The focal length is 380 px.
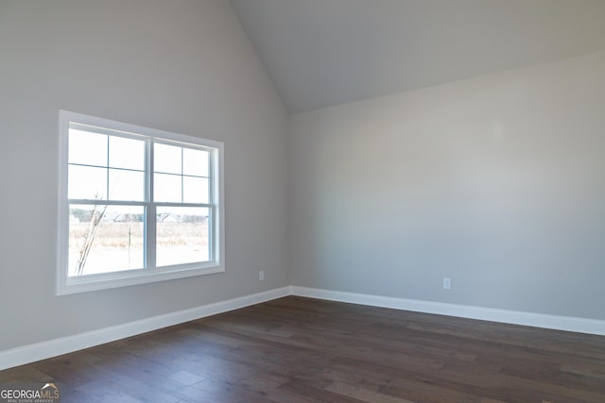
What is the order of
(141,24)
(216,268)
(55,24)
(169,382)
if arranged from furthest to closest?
(216,268) → (141,24) → (55,24) → (169,382)

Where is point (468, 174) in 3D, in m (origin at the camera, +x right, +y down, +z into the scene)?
(1.89, -0.31, 4.36)

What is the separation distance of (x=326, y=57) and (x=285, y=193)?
2028mm

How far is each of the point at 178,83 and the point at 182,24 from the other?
693mm

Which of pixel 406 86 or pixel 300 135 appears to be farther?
pixel 300 135

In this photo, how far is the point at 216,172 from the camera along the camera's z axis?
469 cm

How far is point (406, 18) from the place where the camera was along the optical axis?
13.4 feet

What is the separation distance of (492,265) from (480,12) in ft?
8.58

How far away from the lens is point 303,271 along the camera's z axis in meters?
5.66

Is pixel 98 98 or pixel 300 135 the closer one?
pixel 98 98

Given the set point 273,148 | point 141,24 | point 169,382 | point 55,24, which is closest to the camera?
point 169,382

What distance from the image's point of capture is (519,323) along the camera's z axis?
4.00 metres

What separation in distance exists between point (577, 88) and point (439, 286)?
8.19ft

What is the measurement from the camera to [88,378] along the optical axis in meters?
2.71

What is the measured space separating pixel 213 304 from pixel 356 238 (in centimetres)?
202

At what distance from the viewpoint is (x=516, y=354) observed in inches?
124

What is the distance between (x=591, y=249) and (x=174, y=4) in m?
4.98

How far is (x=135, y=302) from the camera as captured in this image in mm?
3779

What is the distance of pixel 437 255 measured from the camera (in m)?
4.53

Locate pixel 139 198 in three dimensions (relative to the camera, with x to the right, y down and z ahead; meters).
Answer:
(-1.67, -0.03, 3.93)

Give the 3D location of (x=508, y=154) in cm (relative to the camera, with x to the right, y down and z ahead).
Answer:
(222, -51, 414)

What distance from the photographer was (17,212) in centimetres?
301
